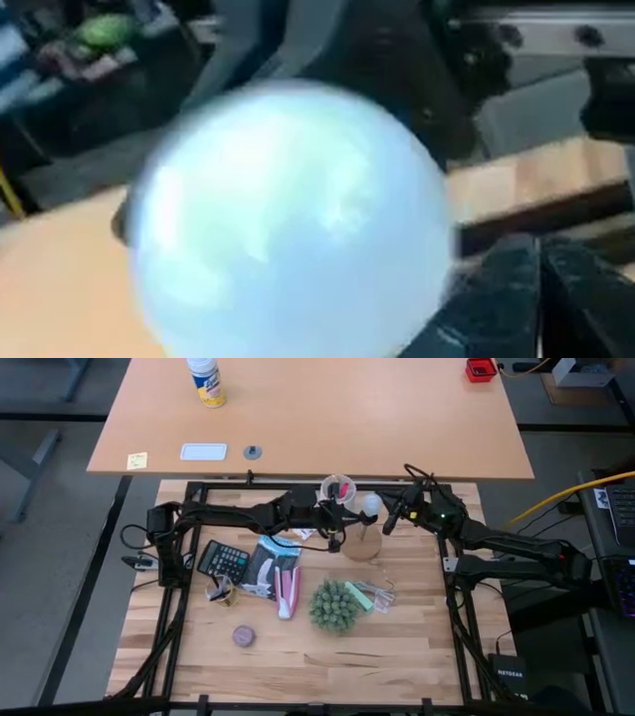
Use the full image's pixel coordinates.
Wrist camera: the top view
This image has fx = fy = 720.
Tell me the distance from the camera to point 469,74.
From where the picture was taken, point 469,74 is about 6.6 inches away.
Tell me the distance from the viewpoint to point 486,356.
The camera's distance to point 486,356 comes out to 2.6 inches.
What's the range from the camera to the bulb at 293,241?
The bulb at 293,241 has a depth from the camera of 4.9 inches.
